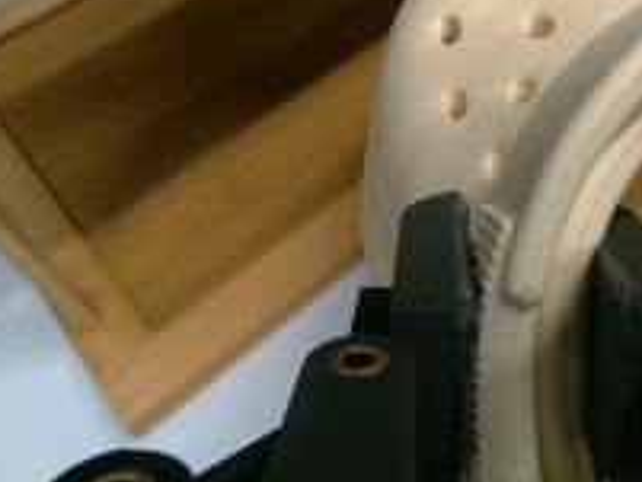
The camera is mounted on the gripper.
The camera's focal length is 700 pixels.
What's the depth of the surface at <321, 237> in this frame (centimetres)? 23 centimetres
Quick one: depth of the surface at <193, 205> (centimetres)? 25 centimetres
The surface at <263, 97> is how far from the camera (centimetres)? 28 centimetres
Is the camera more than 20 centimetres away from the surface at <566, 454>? no
